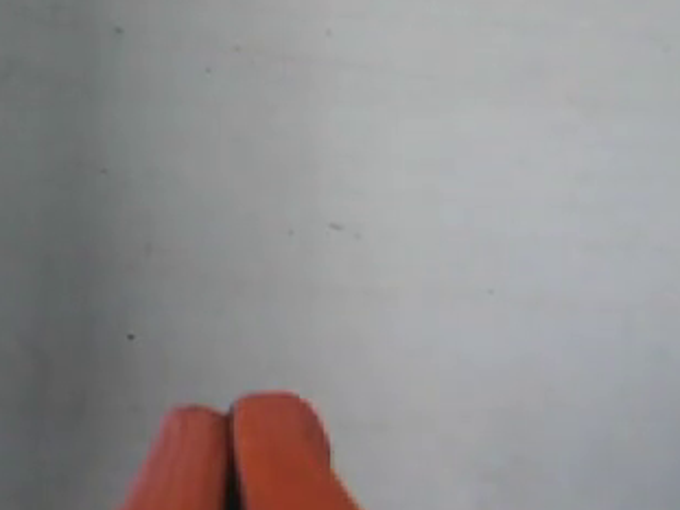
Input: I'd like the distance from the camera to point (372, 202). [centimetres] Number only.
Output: 19.4
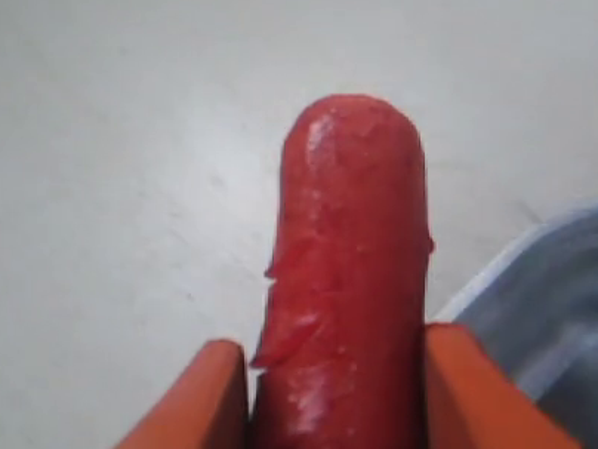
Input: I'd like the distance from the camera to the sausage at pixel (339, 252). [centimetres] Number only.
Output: 11.0
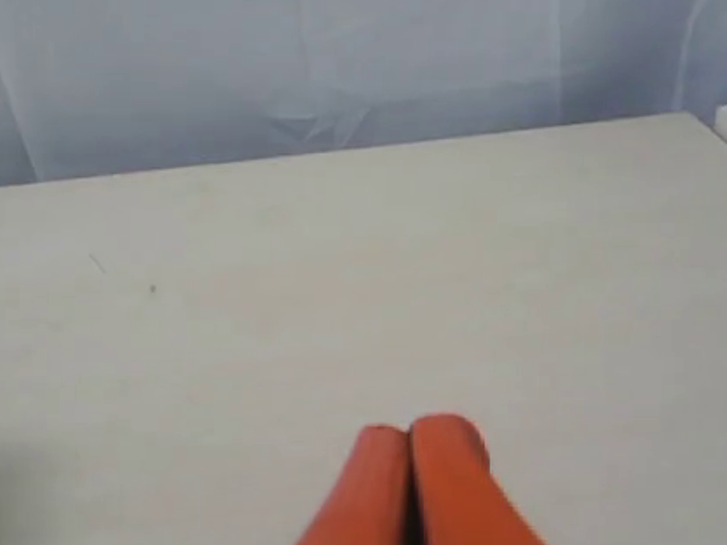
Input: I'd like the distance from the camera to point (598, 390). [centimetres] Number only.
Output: 45.2
